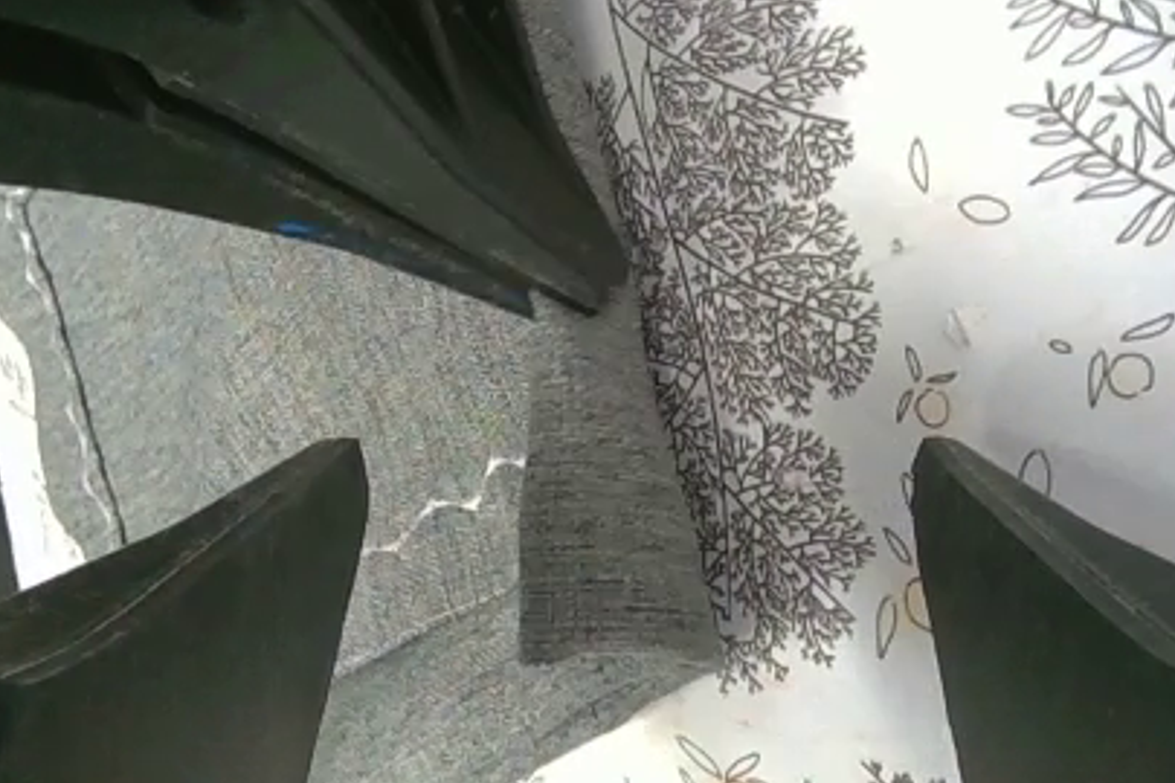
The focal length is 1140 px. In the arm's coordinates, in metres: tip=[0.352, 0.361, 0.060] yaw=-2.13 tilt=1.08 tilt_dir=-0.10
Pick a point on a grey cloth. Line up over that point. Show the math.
Grey cloth: pixel (532, 598)
Where the gripper would land: (801, 449)
Offset right in the picture ≈ -0.022 m
Offset up in the picture ≈ -0.020 m
Picture right, in the arm's axes = (cos(yaw), sin(yaw)) = (cos(-2.13), sin(-2.13)) = (-0.531, -0.848)
Picture up, in the arm's axes = (-sin(yaw), cos(yaw)) = (0.848, -0.531)
Move = offset right × picture right + offset up × picture up = -0.022 × (-0.531, -0.848) + (-0.020) × (0.848, -0.531) = (-0.005, 0.029) m
Target = tip + move = (0.352, 0.361) + (-0.005, 0.029) = (0.347, 0.390) m
Distance to move = √((-0.005)² + 0.029²) = 0.029 m
Lined up to begin with (within 0.02 m)? 0.029 ≥ 0.02, so no
